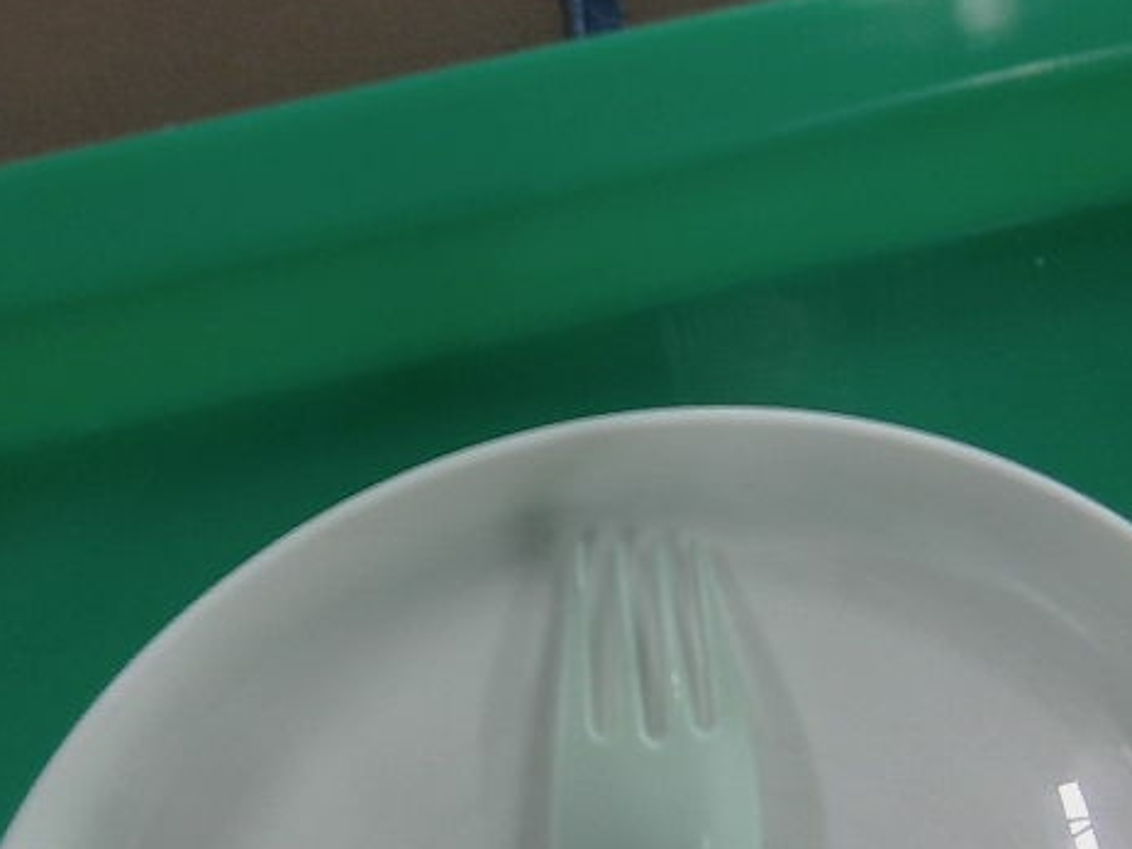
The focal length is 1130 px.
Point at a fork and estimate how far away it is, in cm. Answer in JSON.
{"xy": [657, 830], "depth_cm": 14.0}
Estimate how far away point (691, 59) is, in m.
0.116
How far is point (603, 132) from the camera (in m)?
0.117
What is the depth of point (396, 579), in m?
0.138
